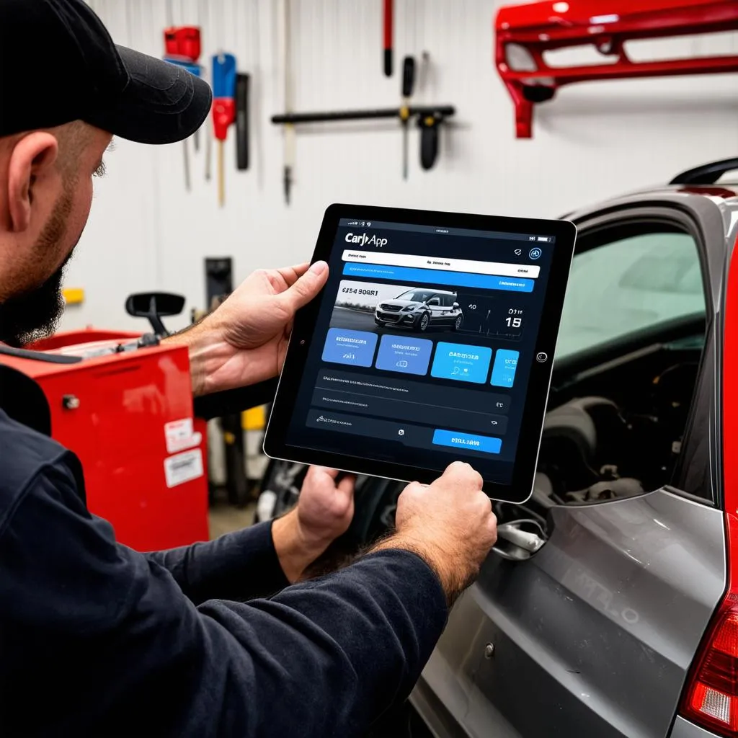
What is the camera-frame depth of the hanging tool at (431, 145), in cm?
310.5
